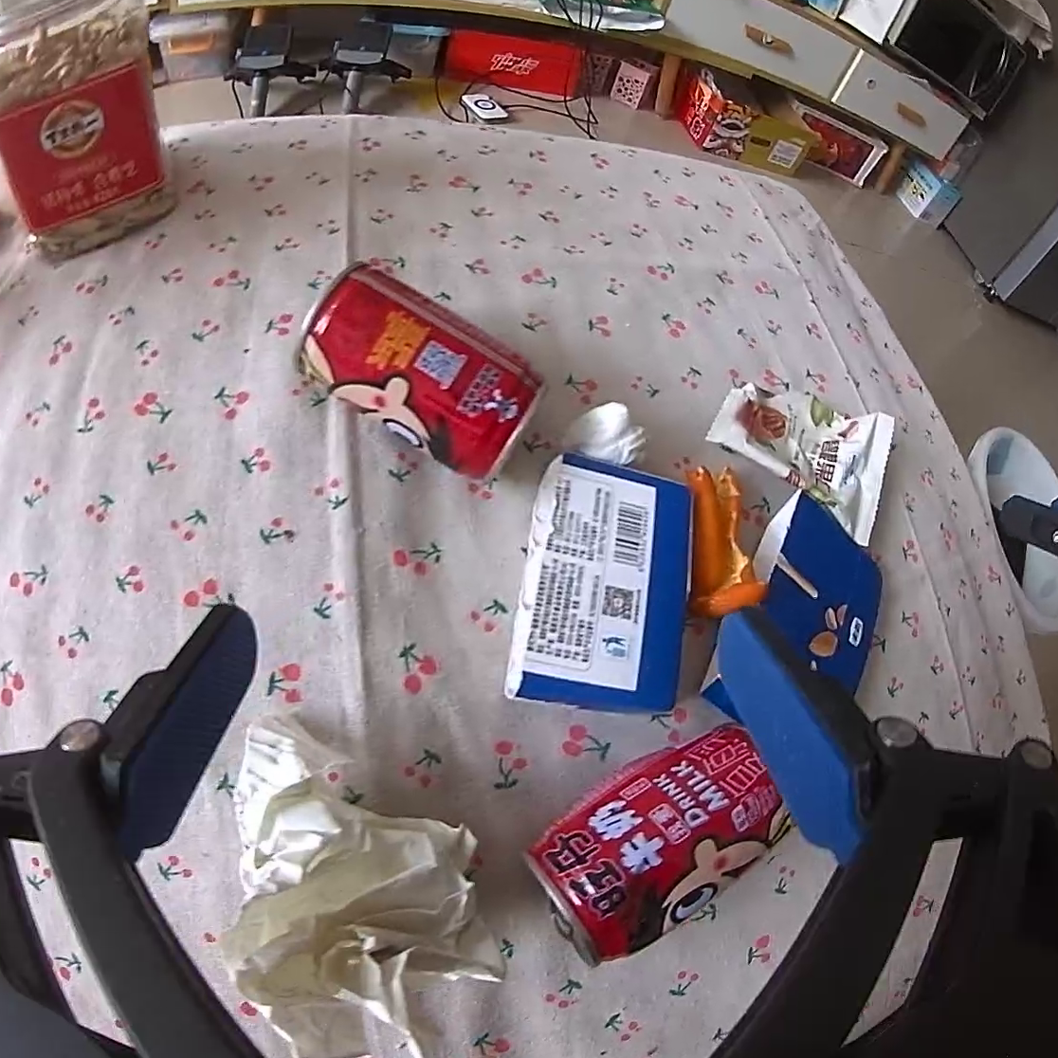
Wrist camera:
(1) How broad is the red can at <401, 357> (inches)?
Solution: 1.8in, roughly.
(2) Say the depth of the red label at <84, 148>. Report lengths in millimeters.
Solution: 200mm from the camera.
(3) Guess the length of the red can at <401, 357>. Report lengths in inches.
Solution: It comes to about 3.3in.
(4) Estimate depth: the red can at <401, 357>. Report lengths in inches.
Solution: Around 7.6in.
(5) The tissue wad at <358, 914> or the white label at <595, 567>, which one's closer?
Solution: the tissue wad
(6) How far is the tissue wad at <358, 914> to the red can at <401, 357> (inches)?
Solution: About 6.6in.
